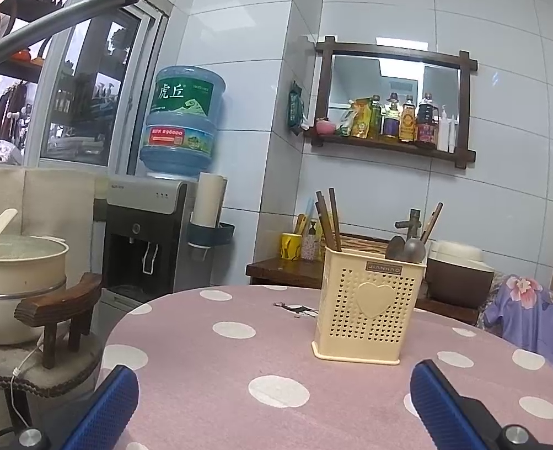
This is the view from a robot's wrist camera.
In this image, the depth of the pink cloth @ [273, 449] is roughly twenty-four centimetres.
When point [519, 388] and point [411, 215] are compared by distance to the camera, the closer is point [519, 388].
Point [46, 118] is at a depth of eighty-five centimetres.
